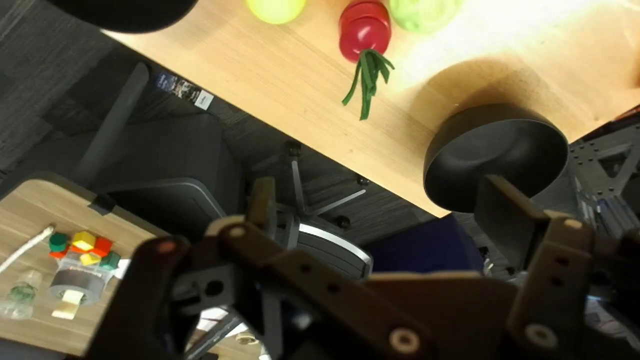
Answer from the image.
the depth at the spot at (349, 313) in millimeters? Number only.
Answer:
74
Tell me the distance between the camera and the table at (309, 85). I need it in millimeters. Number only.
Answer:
433
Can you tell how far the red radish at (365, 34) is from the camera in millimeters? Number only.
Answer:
335
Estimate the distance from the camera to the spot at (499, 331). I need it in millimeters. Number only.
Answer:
77
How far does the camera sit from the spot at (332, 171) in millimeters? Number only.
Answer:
1769
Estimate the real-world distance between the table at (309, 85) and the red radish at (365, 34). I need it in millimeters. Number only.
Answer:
114
